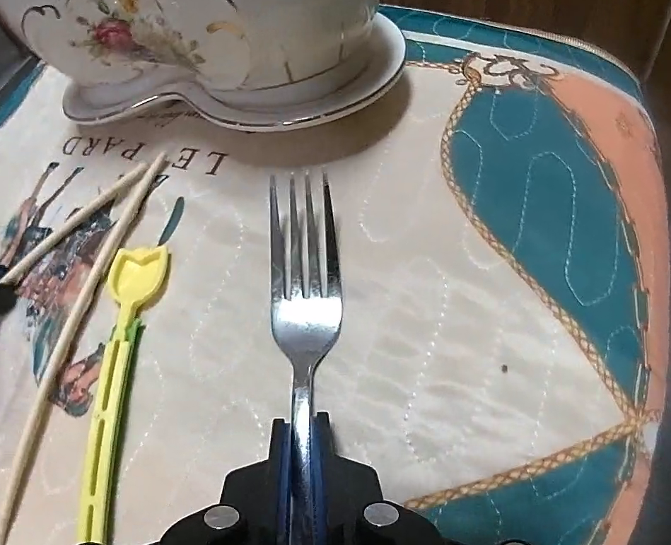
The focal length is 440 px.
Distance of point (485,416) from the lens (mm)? 118 millimeters.
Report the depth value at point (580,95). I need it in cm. 17.6 centimeters.
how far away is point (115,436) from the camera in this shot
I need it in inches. 4.9 inches.
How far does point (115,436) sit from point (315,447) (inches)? 2.9 inches.
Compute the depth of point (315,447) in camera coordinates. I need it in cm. 10.1 centimeters.
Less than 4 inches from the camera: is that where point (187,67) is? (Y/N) N.
